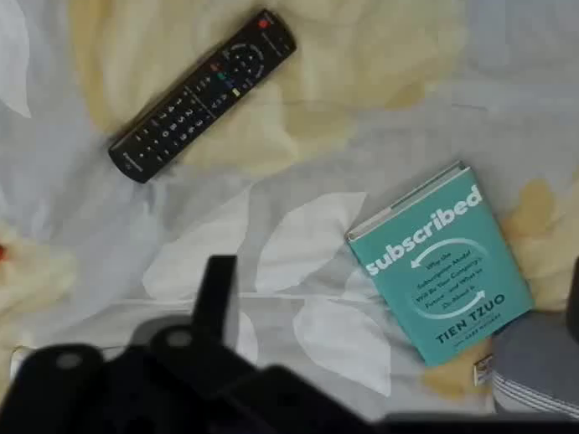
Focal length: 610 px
The distance between the lens and the black remote at pixel (202, 96) is 59.5cm.
The teal book at pixel (444, 271) lies at a distance from the black remote at pixel (202, 96) of about 37.1cm.
The teal book at pixel (444, 271) appears at a camera distance of 76.1cm.
Out of the point at (43, 357) and the point at (250, 231), closest to the camera is the point at (43, 357).
From the lens, the point at (373, 312) is about 78.0cm away.
Relative to the camera, the point at (545, 63) sits at a depth of 69.0cm.
Relative to the camera, the point at (6, 256) sits at a depth of 63.2cm.
The camera sees the point at (384, 69) at a depth of 64.2cm.
